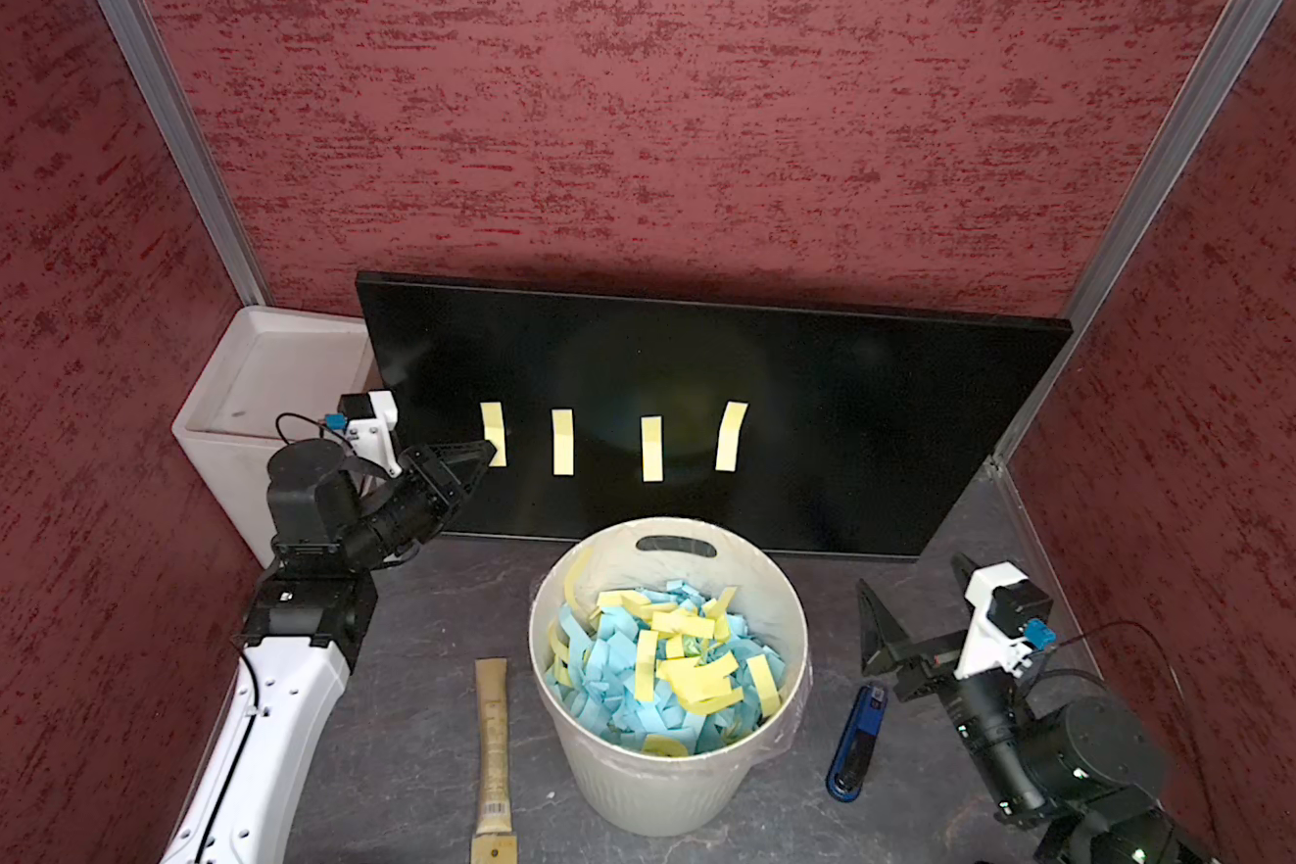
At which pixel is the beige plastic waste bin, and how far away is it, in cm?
(642, 792), 68.7 cm
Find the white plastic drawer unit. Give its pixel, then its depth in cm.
(271, 383), 98.8 cm
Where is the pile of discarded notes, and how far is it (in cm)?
(668, 668), 70.2 cm
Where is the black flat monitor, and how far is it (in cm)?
(808, 421), 123.6 cm
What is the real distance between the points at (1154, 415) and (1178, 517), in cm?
13.8
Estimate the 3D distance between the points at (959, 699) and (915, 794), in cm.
38.7
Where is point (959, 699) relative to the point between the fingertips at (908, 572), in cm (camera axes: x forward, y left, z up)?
-7.7, -1.0, -9.2
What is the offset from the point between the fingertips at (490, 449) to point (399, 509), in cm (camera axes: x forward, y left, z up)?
-9.7, 6.0, -6.1
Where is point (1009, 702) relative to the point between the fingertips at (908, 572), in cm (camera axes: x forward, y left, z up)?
-9.0, -4.1, -9.1
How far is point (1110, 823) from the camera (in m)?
0.47
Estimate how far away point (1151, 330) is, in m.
0.93
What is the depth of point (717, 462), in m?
0.71
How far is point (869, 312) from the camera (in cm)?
61.2
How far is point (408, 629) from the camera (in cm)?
100.7
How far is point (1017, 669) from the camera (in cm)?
51.7
